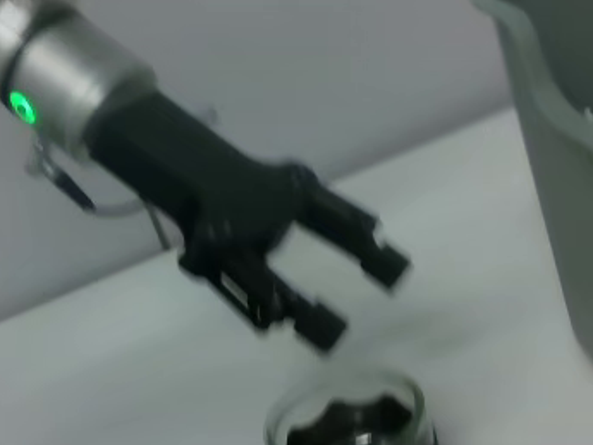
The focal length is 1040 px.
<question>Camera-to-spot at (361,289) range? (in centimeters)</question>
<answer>66.0 cm</answer>
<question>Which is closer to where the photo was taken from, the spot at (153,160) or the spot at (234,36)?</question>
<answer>the spot at (153,160)</answer>
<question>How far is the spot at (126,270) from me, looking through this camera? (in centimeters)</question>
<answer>79.5 cm</answer>
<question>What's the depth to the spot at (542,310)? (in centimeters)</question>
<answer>58.2 cm</answer>
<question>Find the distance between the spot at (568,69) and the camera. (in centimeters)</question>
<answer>51.4 cm</answer>
